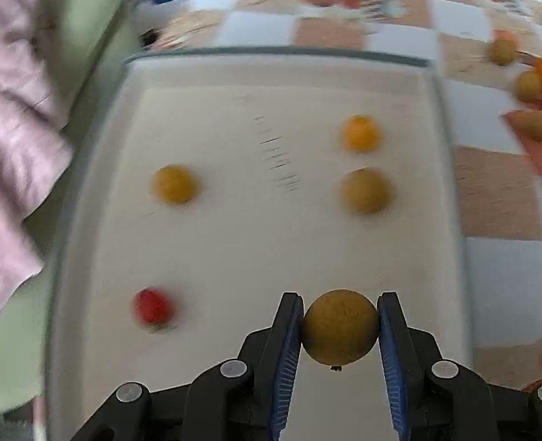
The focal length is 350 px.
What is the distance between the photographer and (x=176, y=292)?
7.30 inches

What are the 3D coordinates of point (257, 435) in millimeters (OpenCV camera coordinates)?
(-5, 48, 68)

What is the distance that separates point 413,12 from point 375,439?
13.57 inches

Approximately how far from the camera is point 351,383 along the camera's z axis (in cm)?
15.9

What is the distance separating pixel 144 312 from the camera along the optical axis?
16.5 centimetres

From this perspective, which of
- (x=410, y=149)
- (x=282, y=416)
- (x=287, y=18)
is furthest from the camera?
(x=287, y=18)

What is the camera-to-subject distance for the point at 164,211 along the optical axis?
20.4 centimetres

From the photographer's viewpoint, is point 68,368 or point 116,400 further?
point 68,368

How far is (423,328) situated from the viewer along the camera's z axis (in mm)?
165

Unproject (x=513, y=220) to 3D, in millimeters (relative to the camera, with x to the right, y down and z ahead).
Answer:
(151, 1, 181)

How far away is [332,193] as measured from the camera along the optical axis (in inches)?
7.78

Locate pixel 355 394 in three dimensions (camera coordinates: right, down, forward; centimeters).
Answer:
(3.9, 8.8, 15.6)

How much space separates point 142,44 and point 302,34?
0.68m

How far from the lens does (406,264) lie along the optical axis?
17.8 centimetres

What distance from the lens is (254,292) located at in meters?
0.18

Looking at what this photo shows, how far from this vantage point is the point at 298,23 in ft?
0.90

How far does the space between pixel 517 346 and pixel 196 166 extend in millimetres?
222

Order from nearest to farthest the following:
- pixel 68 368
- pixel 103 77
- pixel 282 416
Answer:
pixel 282 416 → pixel 68 368 → pixel 103 77

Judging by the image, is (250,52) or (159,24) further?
(159,24)

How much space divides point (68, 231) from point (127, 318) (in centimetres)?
5.9

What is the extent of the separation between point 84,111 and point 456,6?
66.7 cm

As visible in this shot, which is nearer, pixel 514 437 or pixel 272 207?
pixel 514 437

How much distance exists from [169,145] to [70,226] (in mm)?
84
